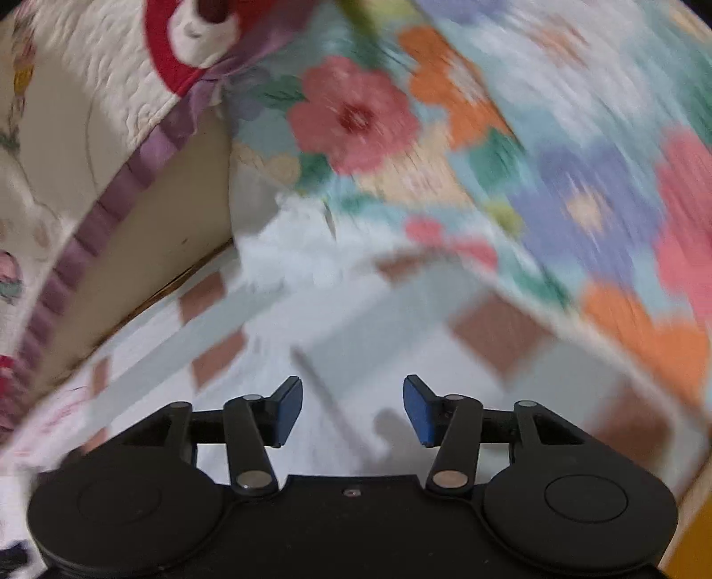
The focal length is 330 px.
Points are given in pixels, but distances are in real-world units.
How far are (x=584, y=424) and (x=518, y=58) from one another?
29.7cm

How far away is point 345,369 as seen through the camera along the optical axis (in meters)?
0.24

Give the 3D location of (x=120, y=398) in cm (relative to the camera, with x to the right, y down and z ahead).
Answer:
(-26.1, 10.2, 29.8)

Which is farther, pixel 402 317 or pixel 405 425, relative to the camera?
pixel 402 317

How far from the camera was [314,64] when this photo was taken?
1.019 ft

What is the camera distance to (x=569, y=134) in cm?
20.5

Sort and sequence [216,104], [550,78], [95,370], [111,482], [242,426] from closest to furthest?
1. [111,482]
2. [242,426]
3. [550,78]
4. [216,104]
5. [95,370]

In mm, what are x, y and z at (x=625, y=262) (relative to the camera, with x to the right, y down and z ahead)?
(206, -34, 182)

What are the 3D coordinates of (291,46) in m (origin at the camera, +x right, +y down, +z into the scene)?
(-0.069, -0.305, 0.290)

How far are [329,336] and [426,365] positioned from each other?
0.279ft

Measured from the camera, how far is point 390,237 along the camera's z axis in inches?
12.35

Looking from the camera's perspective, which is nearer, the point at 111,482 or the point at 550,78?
the point at 111,482

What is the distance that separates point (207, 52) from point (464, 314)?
36.2cm

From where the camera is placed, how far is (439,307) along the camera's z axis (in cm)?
25.5

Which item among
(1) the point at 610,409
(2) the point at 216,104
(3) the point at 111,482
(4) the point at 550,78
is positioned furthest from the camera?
(2) the point at 216,104

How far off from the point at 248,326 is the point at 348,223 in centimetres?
15.4

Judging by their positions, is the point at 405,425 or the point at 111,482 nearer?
the point at 111,482

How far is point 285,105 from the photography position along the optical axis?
333mm

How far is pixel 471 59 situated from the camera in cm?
24.2

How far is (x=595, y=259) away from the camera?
0.20 meters

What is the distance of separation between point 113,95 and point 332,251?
1.068ft

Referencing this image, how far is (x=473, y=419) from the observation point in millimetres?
82

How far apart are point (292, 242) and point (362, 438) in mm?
243
